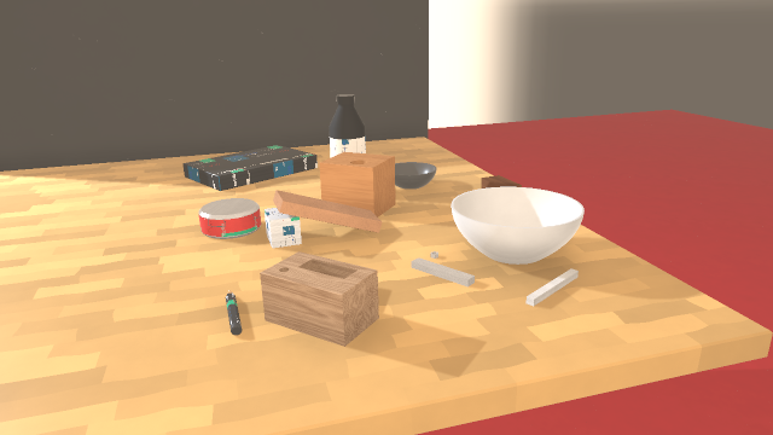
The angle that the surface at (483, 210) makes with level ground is 59 degrees.
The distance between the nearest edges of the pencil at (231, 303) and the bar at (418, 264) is 20.7 centimeters.
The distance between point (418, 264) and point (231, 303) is 22.0 centimeters.
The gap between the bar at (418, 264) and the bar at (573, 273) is 6.9 centimeters.
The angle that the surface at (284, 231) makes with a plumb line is 0 degrees.
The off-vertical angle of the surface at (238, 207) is 89 degrees.
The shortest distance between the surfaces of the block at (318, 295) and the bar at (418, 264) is 11.4 centimeters.
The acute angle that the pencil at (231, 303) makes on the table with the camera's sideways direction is 71 degrees.
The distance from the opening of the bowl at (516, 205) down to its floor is 6.1 centimeters.
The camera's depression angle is 20 degrees.
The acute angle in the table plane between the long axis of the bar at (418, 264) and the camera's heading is 48 degrees.
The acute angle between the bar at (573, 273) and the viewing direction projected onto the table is 46 degrees.
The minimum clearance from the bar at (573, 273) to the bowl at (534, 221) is 2.8 centimeters.
